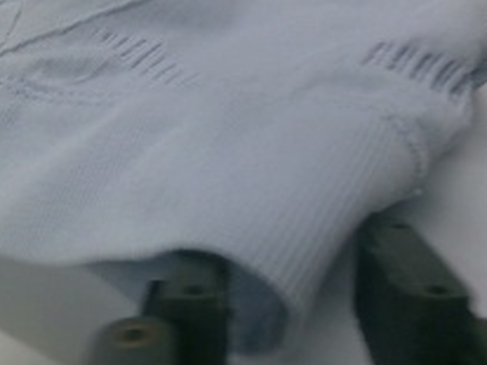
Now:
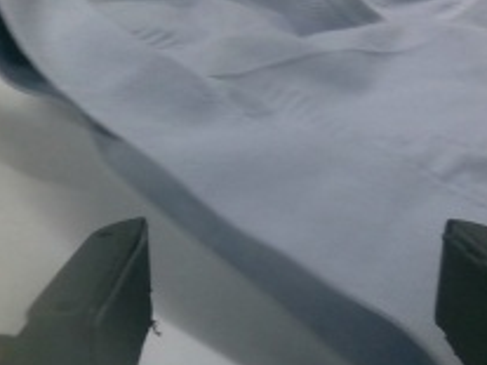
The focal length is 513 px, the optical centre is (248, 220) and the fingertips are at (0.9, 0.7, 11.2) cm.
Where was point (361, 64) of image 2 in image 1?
out of view
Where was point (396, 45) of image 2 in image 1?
out of view
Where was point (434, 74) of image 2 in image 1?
[307, 2]
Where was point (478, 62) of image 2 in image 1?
out of view
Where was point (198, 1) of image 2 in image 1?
out of view
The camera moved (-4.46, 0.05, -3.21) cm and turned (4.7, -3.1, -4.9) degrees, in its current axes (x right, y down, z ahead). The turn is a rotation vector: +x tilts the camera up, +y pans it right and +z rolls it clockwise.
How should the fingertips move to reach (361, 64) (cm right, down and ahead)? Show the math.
Match in image 1: out of view, so can't triangulate
Estimated depth ≈ 24.3 cm
Right of the camera = (x - centre x) * depth / focal length = (361 - 248) * 24.3 / 513 = 5.4 cm
Down from the camera = (y - centre y) * depth / focal length = (64 - 220) * 24.3 / 513 = -7.4 cm
From the fingertips = (right, down, depth) - fingertips = (5.4, -7.4, 24.3) - (0.9, 0.7, 11.2) = (4.5, -8.1, 13.1) cm
Would closing now pinch that exact spot? no
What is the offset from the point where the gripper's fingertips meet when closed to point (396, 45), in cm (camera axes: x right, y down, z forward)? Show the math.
Match in image 1: out of view, so can't triangulate
Estimated depth ≈ 25.4 cm
Right of the camera = (x - centre x) * depth / focal length = (396 - 248) * 25.4 / 513 = 7.3 cm
Down from the camera = (y - centre y) * depth / focal length = (45 - 220) * 25.4 / 513 = -8.7 cm
From the fingertips = (right, down, depth) - fingertips = (7.3, -8.7, 25.4) - (0.9, 0.7, 11.2) = (6.4, -9.4, 14.2) cm
Would closing now pinch that exact spot? no
